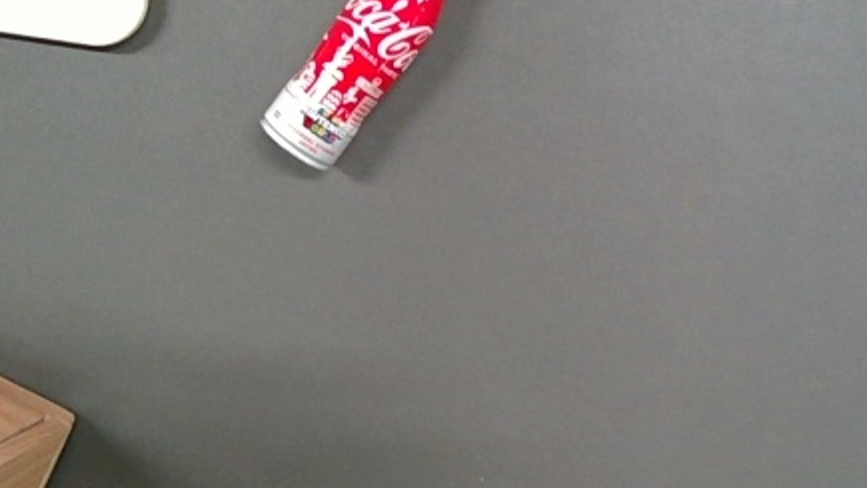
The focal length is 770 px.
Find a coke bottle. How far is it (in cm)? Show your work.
Pixel: (382, 27)
Endpoints: (345, 4), (414, 55)
Apparent size = sqrt((414 - 345)**2 + (55 - 4)**2) = 86 px
True size ~ 5.2 cm
Distance = focal length * true size / apparent size = 770 * 5.2 / 86 = 46.6 cm
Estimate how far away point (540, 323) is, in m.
0.555
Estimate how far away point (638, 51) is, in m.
0.522
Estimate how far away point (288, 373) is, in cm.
56.0
